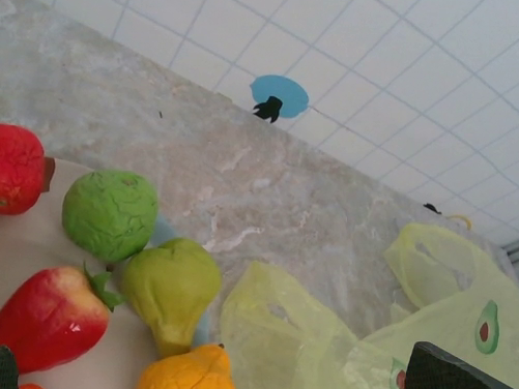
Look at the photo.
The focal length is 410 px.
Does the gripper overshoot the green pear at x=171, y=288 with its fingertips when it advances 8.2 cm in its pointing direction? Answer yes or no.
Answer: No.
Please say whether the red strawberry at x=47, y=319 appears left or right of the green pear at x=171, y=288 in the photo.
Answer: Left.
